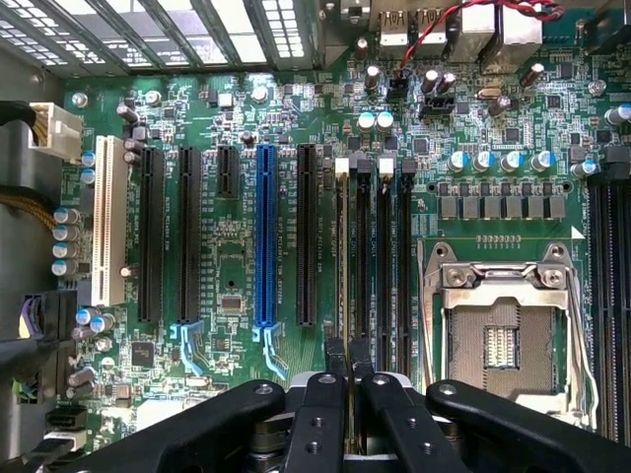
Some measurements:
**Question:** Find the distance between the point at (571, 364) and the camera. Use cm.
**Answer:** 19 cm.

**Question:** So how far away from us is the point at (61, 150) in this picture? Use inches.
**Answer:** 8 in.

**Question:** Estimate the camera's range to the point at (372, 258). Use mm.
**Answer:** 195 mm.

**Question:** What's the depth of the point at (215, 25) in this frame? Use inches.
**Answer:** 7 in.

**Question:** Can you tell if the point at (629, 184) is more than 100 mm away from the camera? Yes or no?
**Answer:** Yes.

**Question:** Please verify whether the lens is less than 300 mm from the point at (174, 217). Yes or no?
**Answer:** Yes.

